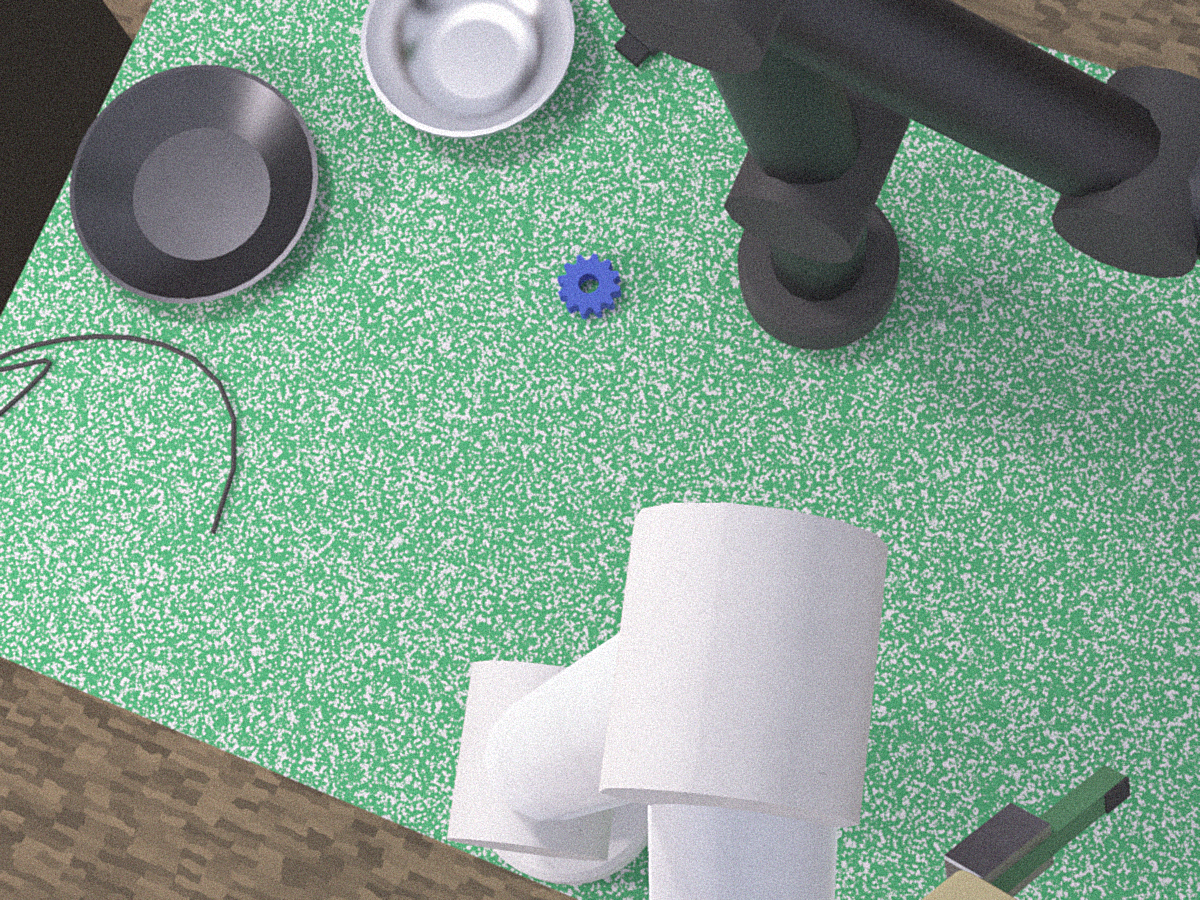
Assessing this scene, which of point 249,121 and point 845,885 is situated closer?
point 845,885

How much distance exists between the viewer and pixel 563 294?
4.234 feet

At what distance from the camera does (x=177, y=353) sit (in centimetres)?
131.6

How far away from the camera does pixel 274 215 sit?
4.347 feet

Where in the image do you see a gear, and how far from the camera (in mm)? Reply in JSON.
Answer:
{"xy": [585, 274], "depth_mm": 1293}

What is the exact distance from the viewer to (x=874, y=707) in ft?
4.025

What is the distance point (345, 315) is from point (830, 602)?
703 millimetres

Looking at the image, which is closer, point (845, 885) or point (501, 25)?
point (845, 885)

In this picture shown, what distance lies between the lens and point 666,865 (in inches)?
27.87

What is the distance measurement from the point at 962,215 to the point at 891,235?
59 mm

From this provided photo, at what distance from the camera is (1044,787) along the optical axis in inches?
47.53

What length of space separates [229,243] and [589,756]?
607mm

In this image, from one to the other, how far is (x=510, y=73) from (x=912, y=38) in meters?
0.433

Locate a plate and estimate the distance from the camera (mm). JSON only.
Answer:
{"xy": [193, 184], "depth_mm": 1339}

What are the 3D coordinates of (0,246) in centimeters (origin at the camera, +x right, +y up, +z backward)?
(-53.7, 18.2, -198.7)

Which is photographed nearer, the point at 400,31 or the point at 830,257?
the point at 830,257

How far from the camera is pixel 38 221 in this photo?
2039mm

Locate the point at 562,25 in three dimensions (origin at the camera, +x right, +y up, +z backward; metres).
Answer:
(-0.022, 0.252, -1.319)

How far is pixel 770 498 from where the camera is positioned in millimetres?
1261
